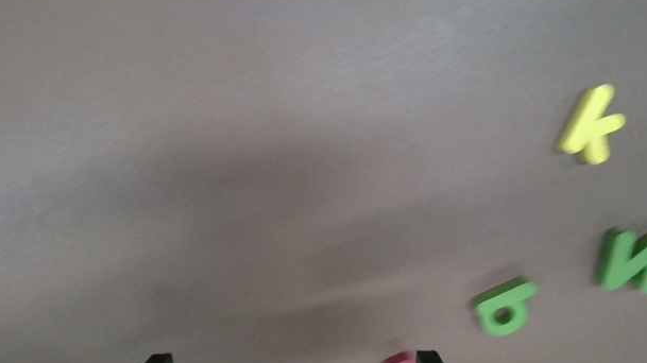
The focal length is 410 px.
Where in the image can you see a yellow letter?
=> 589,123
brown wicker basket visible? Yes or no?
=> no
